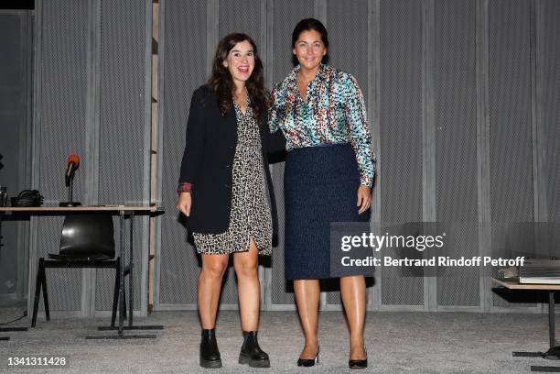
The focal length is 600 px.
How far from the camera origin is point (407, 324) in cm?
429

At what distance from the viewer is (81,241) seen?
14.6 ft

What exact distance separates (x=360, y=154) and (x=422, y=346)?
1.29 meters

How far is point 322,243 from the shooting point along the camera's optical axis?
112 inches

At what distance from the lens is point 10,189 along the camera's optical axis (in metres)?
6.06

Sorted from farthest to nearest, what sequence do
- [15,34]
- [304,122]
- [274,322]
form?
[15,34]
[274,322]
[304,122]

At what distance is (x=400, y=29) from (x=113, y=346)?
11.1 ft

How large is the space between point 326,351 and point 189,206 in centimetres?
113

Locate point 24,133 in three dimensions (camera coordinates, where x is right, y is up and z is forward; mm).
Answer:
(-2593, 543, 6070)

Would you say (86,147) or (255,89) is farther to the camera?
(86,147)

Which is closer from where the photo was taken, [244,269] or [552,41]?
[244,269]

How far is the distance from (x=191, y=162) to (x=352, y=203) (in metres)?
0.79

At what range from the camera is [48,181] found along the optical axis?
467 cm

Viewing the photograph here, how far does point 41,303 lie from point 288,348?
226 cm

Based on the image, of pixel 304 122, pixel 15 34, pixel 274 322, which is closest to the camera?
pixel 304 122

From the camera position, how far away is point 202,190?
111 inches

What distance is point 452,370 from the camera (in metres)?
2.79

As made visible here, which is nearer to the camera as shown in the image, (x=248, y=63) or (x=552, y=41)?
(x=248, y=63)

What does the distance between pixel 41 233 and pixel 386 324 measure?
270 cm

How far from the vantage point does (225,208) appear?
9.14ft

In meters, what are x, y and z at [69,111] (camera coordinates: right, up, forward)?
(-1.66, 0.59, 4.71)

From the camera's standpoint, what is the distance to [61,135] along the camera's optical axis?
4695mm

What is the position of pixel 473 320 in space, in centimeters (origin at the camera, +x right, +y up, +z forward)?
(145, -100, 448)
